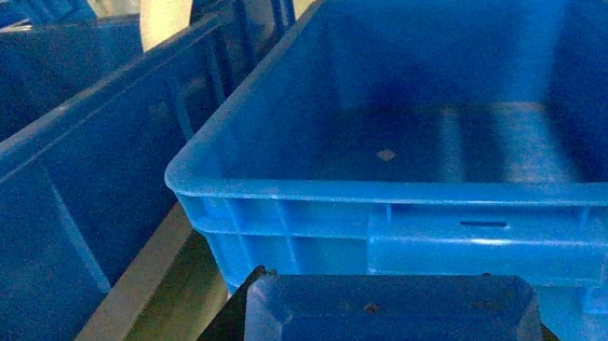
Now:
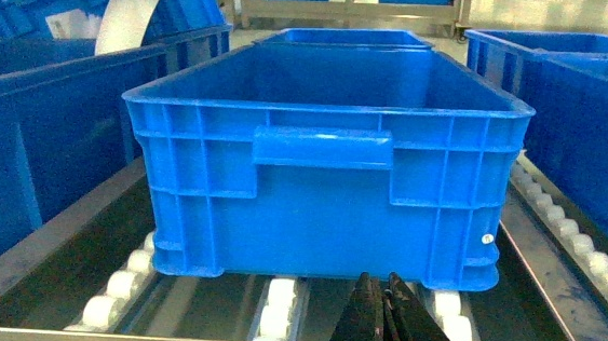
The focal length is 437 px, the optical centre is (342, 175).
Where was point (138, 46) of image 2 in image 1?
[187, 26]
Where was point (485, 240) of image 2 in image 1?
out of view
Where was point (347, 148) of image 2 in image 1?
[526, 258]
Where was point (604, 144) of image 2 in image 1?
out of view
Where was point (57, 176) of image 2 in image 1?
[118, 223]
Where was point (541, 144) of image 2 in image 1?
out of view
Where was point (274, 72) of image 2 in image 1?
[353, 31]
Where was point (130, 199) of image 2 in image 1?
hidden
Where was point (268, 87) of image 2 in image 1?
[347, 51]
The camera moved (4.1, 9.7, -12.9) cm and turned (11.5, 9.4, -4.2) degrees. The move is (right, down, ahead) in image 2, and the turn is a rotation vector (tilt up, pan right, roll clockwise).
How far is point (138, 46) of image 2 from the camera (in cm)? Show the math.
Match in image 1: (187, 26)
Lens distortion: small
Corrected for the turn = (187, 26) rotated by (-11.5, -9.4, 4.2) degrees = (120, 98)
Shift in y = 98 - 46 = 52 px
Pixels from centre = 98 - 175 = -77 px
Depth = (focal length * move down - pixels from centre * move ahead) / shift = (437 * 9.7 - (-77) * (-12.9)) / 52 = (4238.9 - 993.3) / 52 = 3245.6 / 52 = 62.4 cm
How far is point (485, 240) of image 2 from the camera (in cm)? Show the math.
Match in image 1: out of view, so can't triangulate
Depth ~ 36.4 cm
